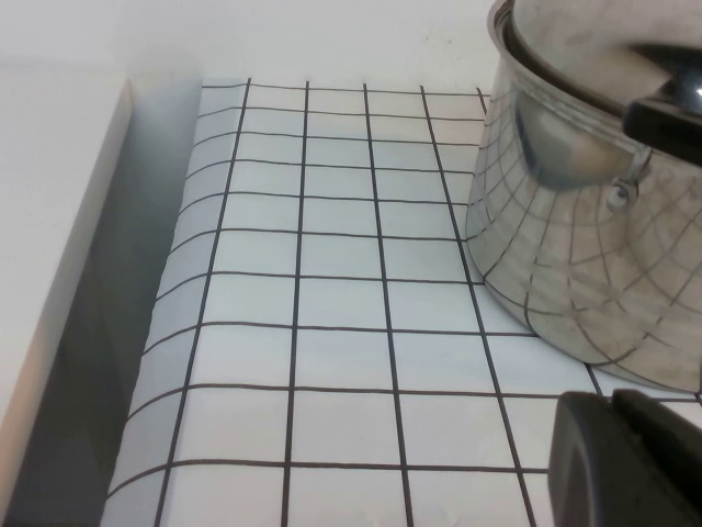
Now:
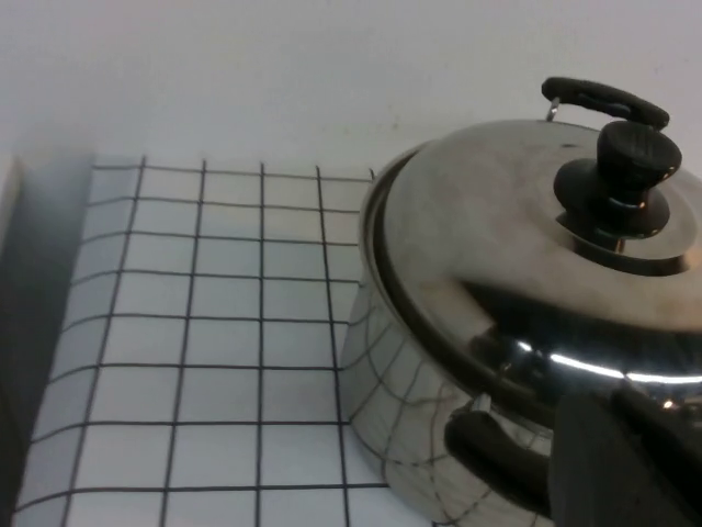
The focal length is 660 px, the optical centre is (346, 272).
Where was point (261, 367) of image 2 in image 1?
[380, 236]
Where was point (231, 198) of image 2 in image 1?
[337, 108]
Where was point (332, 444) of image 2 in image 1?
[464, 299]
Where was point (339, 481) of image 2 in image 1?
[476, 329]
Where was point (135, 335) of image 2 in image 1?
[252, 208]
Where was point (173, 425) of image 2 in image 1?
[297, 277]
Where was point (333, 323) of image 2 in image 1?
[452, 204]
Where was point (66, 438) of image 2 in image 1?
[190, 287]
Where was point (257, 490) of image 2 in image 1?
[388, 332]
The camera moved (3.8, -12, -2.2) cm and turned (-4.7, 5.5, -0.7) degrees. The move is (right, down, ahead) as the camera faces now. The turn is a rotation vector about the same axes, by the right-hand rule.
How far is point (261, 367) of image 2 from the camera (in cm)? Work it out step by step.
Match in image 1: (380, 236)
Lens distortion: small
Corrected for the turn = (380, 236) rotated by (4.7, -5.5, 0.7) degrees = (317, 181)
Parallax in y = 181 − 367 = -186 px
Pixels from centre = 181 − 272 = -91 px
Depth = (focal length × move down − pixels from centre × move ahead) / parallax = (660 × (-12) − (-91) × (-2.2)) / (-186) = (-7920 − 200.2) / (-186) = -8120.2 / (-186) = 43.7 cm
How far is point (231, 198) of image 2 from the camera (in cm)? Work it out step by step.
Match in image 1: (337, 108)
Lens distortion: small
Corrected for the turn = (337, 108) rotated by (4.7, -5.5, 0.7) degrees = (275, 47)
Parallax in y = 47 − 198 = -151 px
Pixels from centre = 47 − 272 = -225 px
Depth = (focal length × move down − pixels from centre × move ahead) / parallax = (660 × (-12) − (-225) × (-2.2)) / (-151) = (-7920 − 495) / (-151) = -8415 / (-151) = 55.7 cm
